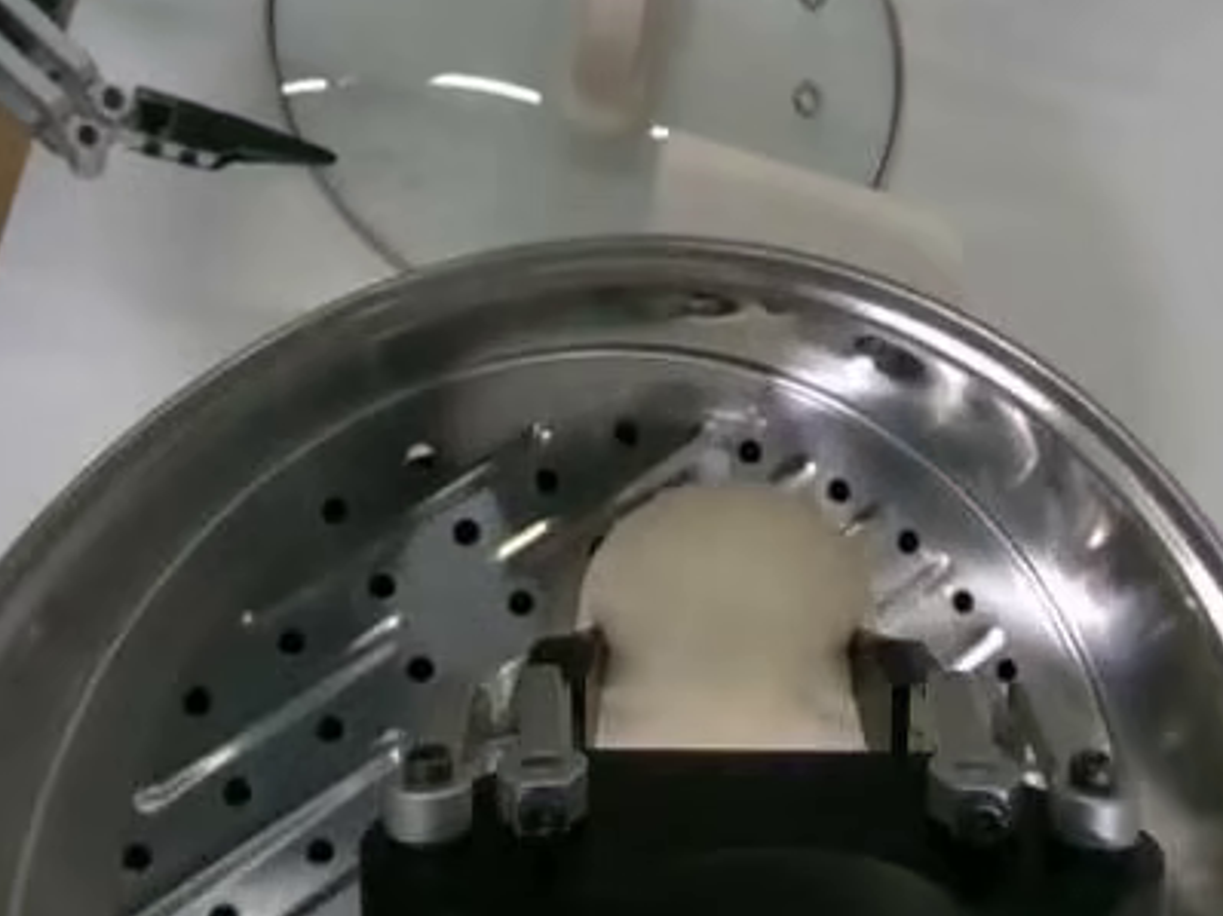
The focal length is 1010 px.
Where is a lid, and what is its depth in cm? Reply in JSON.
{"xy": [461, 99], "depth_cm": 42.5}
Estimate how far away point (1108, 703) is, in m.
0.261
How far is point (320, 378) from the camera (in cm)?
23.5
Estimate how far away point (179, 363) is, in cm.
39.1
